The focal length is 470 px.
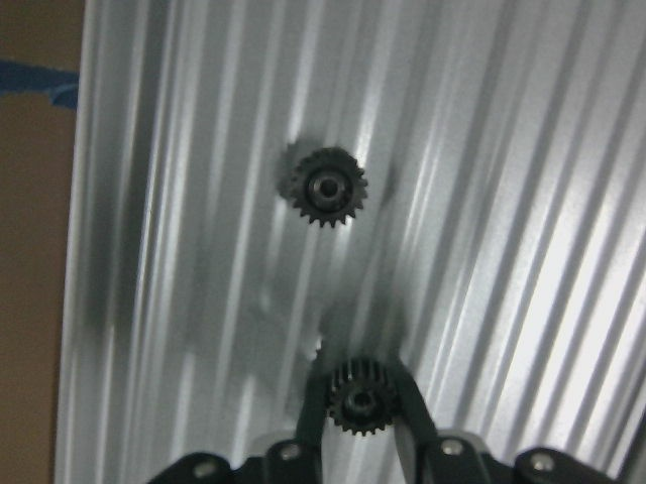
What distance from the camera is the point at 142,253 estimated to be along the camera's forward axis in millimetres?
142

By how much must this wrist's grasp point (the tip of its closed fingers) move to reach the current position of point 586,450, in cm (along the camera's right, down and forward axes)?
(7.9, 1.5, 0.2)

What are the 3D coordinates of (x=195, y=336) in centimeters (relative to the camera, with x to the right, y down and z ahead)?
(-4.1, 3.0, 14.9)

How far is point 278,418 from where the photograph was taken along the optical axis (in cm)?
15.7

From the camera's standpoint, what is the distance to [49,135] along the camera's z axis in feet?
0.443

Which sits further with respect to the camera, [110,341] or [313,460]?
[110,341]

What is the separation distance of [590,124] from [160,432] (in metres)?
0.165

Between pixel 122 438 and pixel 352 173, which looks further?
pixel 122 438

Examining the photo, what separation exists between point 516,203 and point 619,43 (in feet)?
0.169

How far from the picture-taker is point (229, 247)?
0.467ft

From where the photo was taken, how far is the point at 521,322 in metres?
0.150

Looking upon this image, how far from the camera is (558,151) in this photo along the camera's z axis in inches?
5.39

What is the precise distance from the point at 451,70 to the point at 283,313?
0.087 metres

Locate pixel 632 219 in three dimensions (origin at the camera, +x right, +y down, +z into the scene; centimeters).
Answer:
(9.3, -0.7, 14.2)

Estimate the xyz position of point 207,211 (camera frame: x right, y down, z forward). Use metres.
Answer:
(-0.035, -0.009, 0.139)

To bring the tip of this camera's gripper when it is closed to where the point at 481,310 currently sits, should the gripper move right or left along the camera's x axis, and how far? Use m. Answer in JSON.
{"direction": "right", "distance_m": 0.038}

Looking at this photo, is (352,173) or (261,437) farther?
(261,437)

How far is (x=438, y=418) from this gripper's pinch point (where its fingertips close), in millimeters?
27

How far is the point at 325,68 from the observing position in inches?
5.13

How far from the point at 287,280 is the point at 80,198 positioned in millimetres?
65

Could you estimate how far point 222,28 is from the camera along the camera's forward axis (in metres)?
0.127

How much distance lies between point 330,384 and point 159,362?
5.5cm

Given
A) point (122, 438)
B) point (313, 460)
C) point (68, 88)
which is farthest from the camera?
point (122, 438)

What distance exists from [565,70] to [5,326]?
18.6cm

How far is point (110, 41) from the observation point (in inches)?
4.95

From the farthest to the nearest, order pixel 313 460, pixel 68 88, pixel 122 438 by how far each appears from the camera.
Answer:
pixel 122 438 → pixel 68 88 → pixel 313 460
